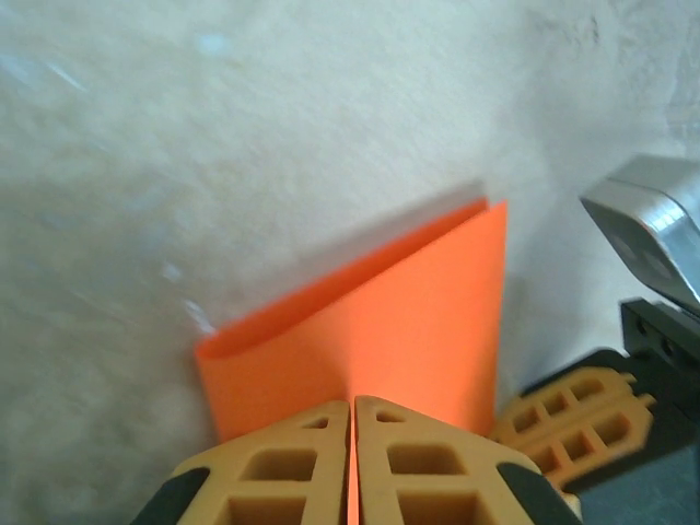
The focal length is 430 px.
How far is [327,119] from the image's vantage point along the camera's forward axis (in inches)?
3.32

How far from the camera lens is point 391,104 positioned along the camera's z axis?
3.76 inches

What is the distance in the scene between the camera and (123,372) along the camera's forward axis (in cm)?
6.6

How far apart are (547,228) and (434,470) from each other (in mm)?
120

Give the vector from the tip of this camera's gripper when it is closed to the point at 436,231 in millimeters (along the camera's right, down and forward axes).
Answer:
(24, -42, 21)

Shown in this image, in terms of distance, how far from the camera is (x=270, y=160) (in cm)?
7.7

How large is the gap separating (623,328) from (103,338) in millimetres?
193

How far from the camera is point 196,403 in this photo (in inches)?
2.95

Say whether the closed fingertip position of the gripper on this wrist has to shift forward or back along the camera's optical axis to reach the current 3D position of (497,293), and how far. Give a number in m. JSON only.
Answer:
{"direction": "forward", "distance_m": 0.049}

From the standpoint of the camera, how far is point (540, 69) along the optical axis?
0.140m

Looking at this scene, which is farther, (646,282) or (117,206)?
(646,282)

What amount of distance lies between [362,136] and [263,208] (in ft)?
0.094

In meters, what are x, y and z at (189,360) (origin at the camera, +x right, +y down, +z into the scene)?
(-0.027, 0.017, 0.073)

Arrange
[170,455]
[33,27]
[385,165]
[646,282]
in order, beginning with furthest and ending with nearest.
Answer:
[646,282] > [385,165] > [170,455] > [33,27]

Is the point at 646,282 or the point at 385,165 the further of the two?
the point at 646,282

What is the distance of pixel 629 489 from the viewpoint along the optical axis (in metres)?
0.117

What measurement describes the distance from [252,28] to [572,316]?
0.187m

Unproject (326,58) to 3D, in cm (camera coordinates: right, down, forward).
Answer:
(-0.4, -3.9, 8.2)

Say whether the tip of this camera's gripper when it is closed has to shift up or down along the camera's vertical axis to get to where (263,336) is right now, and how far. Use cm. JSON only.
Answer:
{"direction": "up", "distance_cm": 2.0}

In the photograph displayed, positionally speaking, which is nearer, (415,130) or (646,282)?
(415,130)

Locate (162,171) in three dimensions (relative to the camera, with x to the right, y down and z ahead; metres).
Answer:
(-0.028, -0.014, 0.065)

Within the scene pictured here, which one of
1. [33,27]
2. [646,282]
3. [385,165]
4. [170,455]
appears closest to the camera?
[33,27]

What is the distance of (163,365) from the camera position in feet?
0.229

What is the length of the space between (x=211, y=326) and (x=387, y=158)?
0.175 ft

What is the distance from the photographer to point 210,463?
0.065 m

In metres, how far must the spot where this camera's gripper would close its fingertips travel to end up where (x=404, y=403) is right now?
0.027

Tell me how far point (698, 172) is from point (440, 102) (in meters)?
0.072
